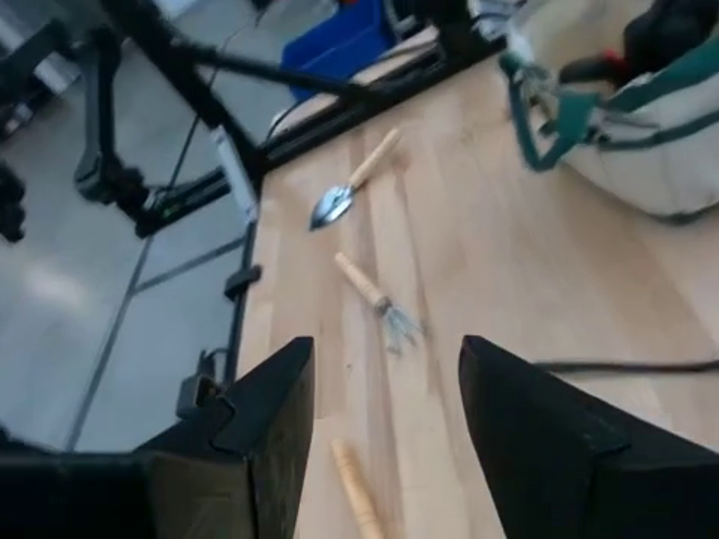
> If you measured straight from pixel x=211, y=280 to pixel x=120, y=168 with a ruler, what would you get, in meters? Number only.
1.479
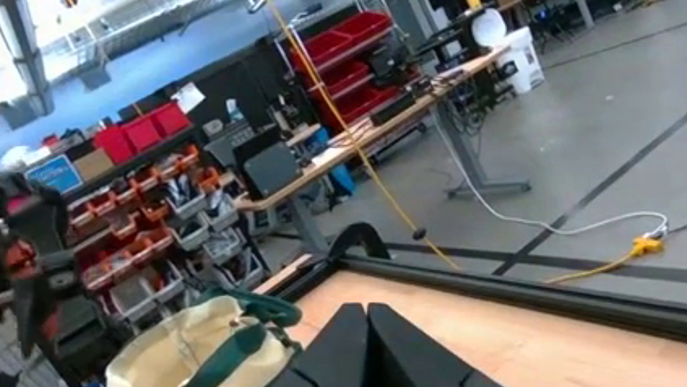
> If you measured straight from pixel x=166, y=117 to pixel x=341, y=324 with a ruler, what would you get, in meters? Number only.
2.437
